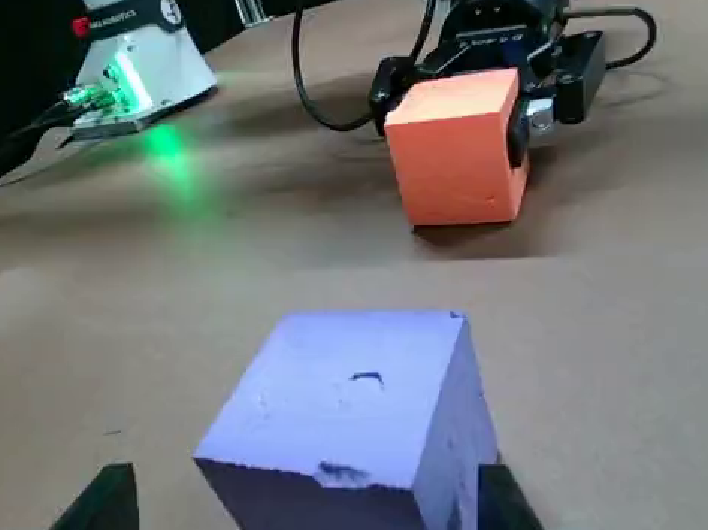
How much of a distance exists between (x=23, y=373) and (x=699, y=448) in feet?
1.074

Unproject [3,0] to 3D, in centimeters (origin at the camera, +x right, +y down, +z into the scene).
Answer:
(-47.3, -35.7, 76.9)

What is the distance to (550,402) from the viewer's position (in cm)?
20.2

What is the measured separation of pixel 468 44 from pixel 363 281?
0.536 feet

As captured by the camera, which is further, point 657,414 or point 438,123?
point 438,123

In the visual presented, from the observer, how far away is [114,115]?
0.780m

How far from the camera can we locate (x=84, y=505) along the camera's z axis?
11.8cm

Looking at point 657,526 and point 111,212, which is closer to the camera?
point 657,526

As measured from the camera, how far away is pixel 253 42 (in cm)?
117.5

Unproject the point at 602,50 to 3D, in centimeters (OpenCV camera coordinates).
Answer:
(15.2, -13.2, 35.6)

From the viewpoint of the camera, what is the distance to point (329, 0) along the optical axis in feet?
4.449

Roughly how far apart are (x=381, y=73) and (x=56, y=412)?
0.909 feet

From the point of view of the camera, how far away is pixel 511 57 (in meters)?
0.336

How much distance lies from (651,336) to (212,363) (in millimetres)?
191

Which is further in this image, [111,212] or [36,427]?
[111,212]

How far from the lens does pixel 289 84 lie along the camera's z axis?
746mm

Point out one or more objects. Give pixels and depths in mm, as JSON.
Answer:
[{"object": "orange block", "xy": [457, 148], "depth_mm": 294}]

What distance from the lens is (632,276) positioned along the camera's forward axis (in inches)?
9.63
